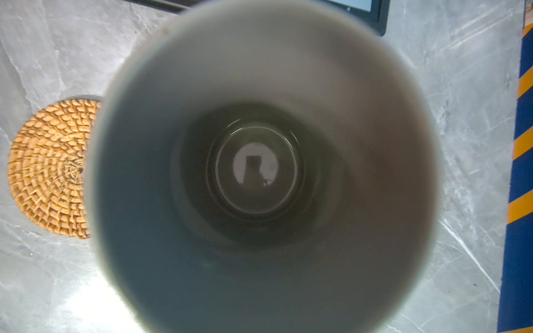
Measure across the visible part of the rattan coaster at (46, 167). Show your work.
Physical size ≈ 9.8 cm
Edges: (46, 229), (56, 103)
Apparent size = √((56 - 46)² + (229 - 103)²) = 126 px
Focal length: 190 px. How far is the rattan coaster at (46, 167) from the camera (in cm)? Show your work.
Distance from the camera = focal length · physical size / apparent size = 190 · 9.8 / 126 = 14.8 cm
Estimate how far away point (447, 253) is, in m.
0.199
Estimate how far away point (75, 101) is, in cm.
15.5
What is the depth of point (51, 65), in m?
0.159
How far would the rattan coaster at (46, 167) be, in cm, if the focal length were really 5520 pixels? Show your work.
Distance from the camera = focal length · physical size / apparent size = 5520 · 9.8 / 126 = 429.3 cm
